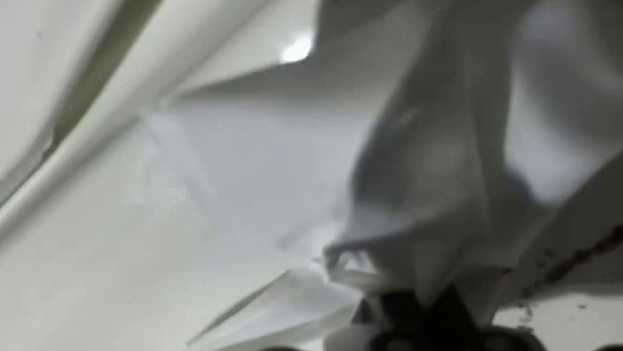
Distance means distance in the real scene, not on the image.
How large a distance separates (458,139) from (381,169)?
0.048 feet

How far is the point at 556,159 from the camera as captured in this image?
0.139 meters

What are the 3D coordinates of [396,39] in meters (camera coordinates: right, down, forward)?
(0.014, -0.023, 0.133)

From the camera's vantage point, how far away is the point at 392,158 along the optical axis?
0.139m

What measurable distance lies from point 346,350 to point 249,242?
0.038 metres

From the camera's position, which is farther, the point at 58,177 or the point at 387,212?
the point at 58,177

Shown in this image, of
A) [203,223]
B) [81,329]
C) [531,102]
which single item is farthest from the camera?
[81,329]

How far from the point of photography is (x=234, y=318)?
0.603ft

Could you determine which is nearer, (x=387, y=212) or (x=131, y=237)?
(x=387, y=212)

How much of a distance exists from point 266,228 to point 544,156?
5.8cm

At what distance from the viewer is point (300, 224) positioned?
0.157 metres

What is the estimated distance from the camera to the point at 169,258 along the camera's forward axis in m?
0.177

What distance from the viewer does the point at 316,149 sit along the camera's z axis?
5.65 inches

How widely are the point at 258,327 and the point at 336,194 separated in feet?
0.166

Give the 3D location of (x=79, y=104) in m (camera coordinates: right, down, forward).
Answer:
(-0.053, -0.016, 0.174)

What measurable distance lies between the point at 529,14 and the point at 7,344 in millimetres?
159

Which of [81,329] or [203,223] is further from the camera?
[81,329]

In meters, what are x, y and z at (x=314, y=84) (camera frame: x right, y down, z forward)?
(0.000, -0.016, 0.138)

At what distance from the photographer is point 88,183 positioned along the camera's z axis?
6.92 inches

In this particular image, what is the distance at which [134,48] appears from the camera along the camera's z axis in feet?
0.532

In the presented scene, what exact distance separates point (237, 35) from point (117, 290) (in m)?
0.075

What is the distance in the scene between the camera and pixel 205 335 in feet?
0.622

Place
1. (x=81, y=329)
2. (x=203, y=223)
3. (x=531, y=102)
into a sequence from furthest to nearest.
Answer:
(x=81, y=329) → (x=203, y=223) → (x=531, y=102)
